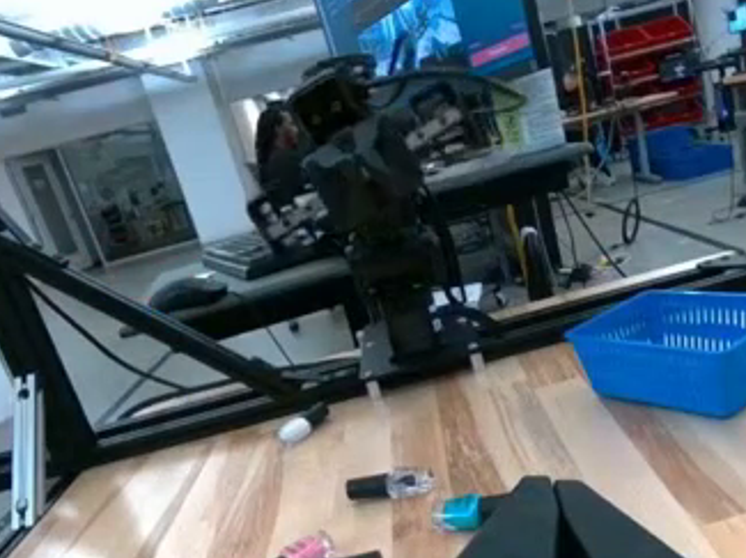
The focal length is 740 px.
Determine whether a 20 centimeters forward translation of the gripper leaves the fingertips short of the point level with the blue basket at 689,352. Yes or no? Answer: Yes.
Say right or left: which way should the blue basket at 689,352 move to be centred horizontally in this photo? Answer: Left.
